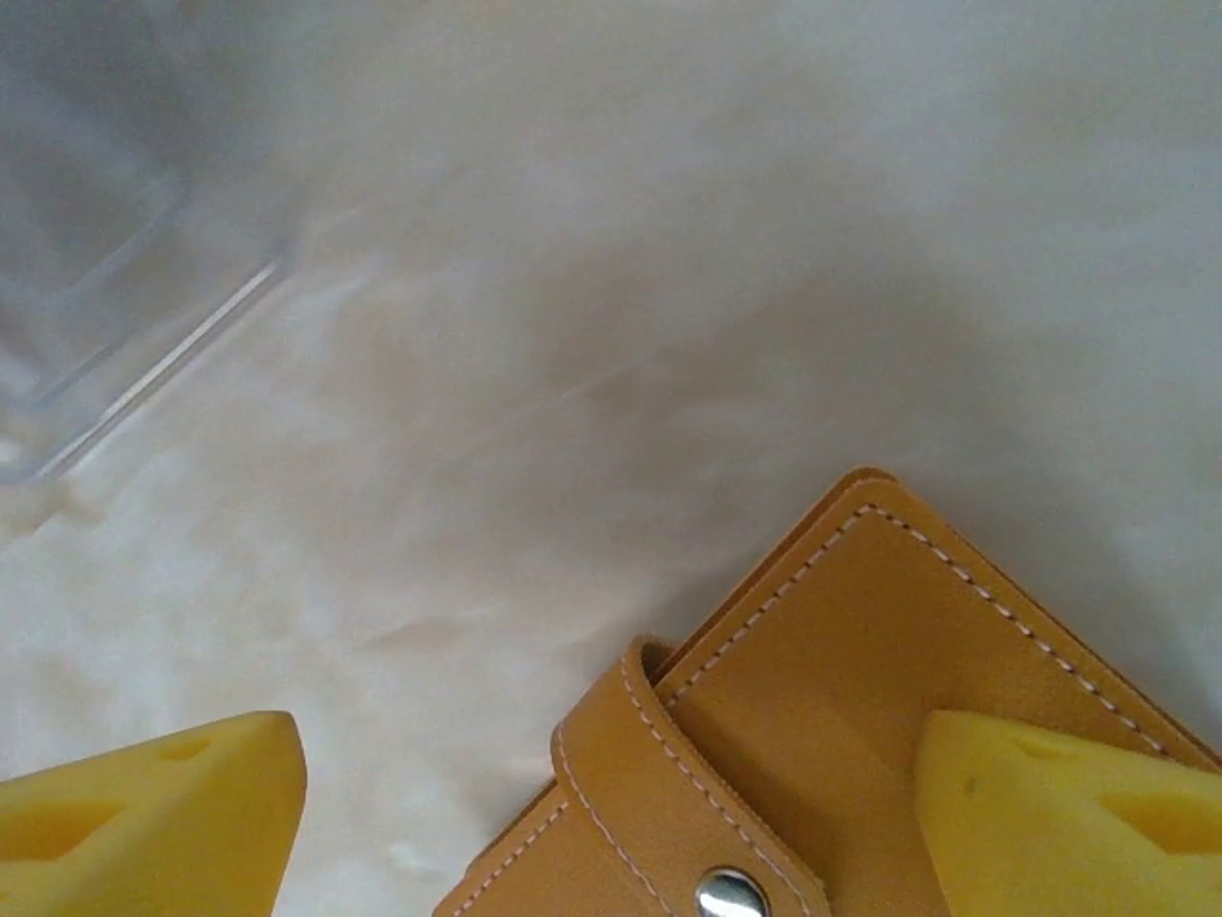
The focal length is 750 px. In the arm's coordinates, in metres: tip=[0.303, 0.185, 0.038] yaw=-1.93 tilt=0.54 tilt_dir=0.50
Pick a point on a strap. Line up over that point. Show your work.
Strap: pixel (669, 820)
Where the gripper would land: (621, 744)
Gap right in the image: about 0.007 m
Gap up in the image: about -0.008 m
Image right, in the arm's axes = (cos(yaw), sin(yaw)) = (cos(-1.93), sin(-1.93)) = (-0.352, -0.936)
Image up, in the arm's axes = (-sin(yaw), cos(yaw)) = (0.936, -0.352)
Move = gap right * image right + gap up * image up = 0.007 * (-0.352, -0.936) + (-0.008) * (0.936, -0.352) = (-0.010, -0.004) m
Goal = tip + move = (0.303, 0.185) + (-0.010, -0.004) = (0.293, 0.181) m
Distance to move = sqrt((-0.010)^2 + (-0.004)^2) = 0.011 m
Lined up before the move (within 0.02 m)? 0.011 < 0.02, so yes
